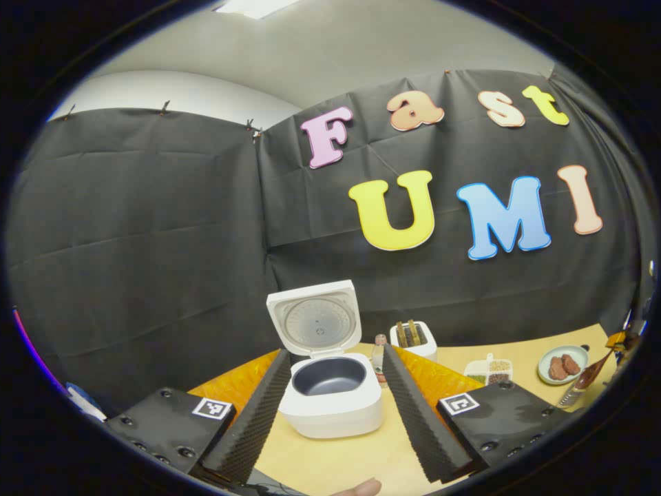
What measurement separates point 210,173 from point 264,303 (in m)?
0.845

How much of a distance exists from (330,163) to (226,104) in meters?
1.902

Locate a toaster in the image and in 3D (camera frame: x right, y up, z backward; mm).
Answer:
[413,339], at (257, -320, -594)

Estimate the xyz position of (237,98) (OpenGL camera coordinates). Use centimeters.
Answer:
(-110.7, 201.7, -186.7)

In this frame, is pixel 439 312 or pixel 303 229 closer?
pixel 439 312

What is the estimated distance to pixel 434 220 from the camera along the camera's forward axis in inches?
31.30

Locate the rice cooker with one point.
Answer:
(332, 394)

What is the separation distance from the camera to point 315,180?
107.3 cm

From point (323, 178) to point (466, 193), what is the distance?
0.669 m

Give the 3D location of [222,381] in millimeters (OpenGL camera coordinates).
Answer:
(-58, -81, -87)

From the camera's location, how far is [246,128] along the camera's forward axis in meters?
1.257

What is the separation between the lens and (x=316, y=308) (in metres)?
0.612

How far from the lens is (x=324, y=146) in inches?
40.95

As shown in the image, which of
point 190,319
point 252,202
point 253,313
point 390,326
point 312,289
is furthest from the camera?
point 252,202

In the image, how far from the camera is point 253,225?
3.838 ft

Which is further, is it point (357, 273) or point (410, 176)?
point (357, 273)

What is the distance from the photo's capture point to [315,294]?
0.596 m

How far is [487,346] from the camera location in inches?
24.00

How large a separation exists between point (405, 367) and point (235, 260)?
105.3 cm
